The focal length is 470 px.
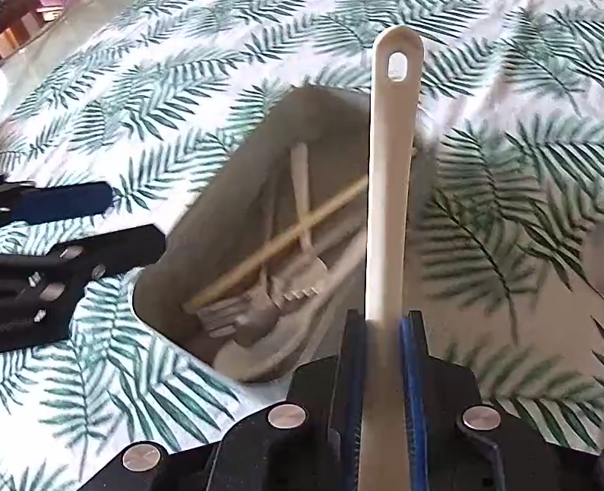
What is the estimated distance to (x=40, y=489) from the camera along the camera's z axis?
0.856ft

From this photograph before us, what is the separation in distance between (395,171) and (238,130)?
0.297 m

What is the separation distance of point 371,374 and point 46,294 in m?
0.108

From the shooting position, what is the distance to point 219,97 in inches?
17.41

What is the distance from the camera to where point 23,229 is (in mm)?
413

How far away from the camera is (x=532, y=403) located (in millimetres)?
223

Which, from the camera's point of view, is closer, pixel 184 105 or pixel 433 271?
pixel 433 271

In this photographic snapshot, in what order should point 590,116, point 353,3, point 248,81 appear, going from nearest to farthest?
point 590,116 < point 248,81 < point 353,3

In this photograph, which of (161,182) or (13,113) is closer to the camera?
(161,182)

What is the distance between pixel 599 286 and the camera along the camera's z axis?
0.805 ft

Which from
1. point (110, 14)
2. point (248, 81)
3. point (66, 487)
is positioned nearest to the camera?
point (66, 487)

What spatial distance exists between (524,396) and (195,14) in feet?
1.972

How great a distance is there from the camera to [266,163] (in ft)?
1.123

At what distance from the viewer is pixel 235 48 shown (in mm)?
495

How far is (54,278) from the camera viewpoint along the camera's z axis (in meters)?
0.152

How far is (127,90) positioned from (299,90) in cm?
27.7

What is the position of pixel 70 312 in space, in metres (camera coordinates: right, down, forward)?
(-0.080, 0.024, 0.146)

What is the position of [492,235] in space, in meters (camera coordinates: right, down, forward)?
(0.123, -0.005, 0.287)

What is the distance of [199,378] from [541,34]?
0.439 meters

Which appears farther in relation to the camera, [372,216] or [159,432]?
[159,432]

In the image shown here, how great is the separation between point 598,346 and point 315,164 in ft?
0.776

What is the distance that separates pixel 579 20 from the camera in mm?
395

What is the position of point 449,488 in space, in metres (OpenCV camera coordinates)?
(0.022, 0.040, 0.066)
